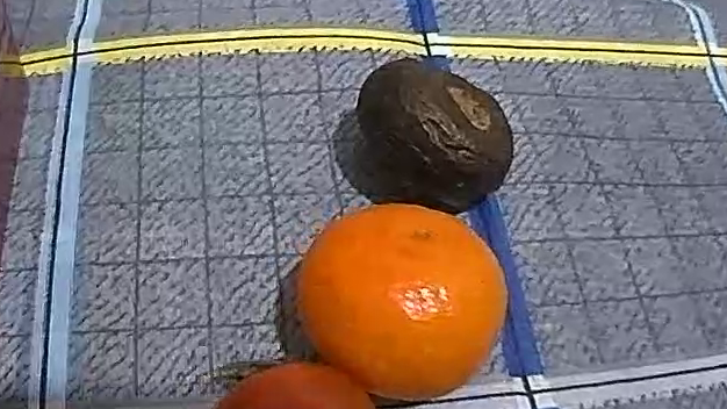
Side to side, the width of the tangerine at pixel column 400, row 292 is about 3.8 centimetres.
In this image, the depth of the tangerine at pixel column 400, row 292 is roughly 12.4 centimetres.
